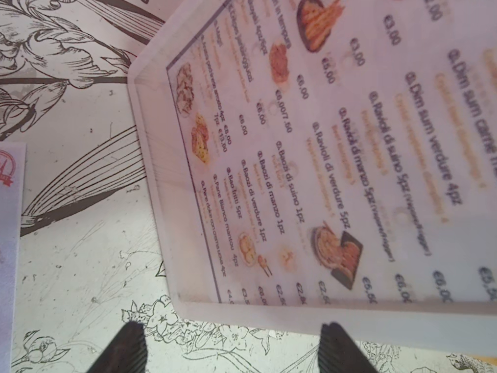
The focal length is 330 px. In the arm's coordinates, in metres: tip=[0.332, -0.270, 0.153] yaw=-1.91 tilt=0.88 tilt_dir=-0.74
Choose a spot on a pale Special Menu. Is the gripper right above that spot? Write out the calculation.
Pale Special Menu: at (393, 179)
Spot straight below the gripper: (144, 302)
Error right in the picture: about 0.048 m
Error up in the picture: about 0.044 m
Picture right, in the arm's axes = (cos(yaw), sin(yaw)) = (cos(-1.91), sin(-1.91)) = (-0.333, -0.943)
Picture up, in the arm's axes = (-sin(yaw), cos(yaw)) = (0.943, -0.333)
Move = error right * picture right + error up * picture up = 0.048 * (-0.333, -0.943) + 0.044 * (0.943, -0.333) = (0.026, -0.060) m
Goal = tip + move = (0.332, -0.270) + (0.026, -0.060) = (0.358, -0.330) m
Distance to move = sqrt(0.026^2 + (-0.060)^2) = 0.065 m
Lined up (within 0.02 m)? 0.065 >= 0.02, so no
